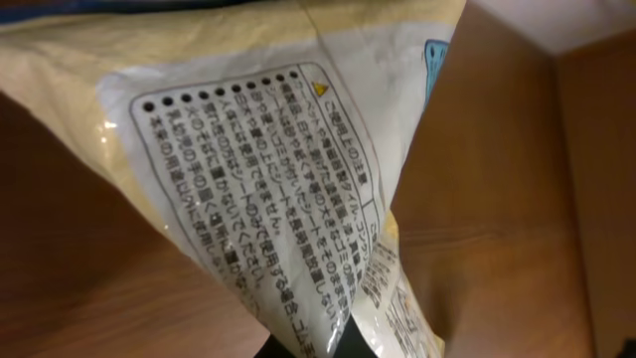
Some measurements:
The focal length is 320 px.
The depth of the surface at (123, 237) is 213 mm.
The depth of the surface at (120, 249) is 211 mm.
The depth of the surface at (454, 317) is 429 mm.
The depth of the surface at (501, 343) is 495 mm.
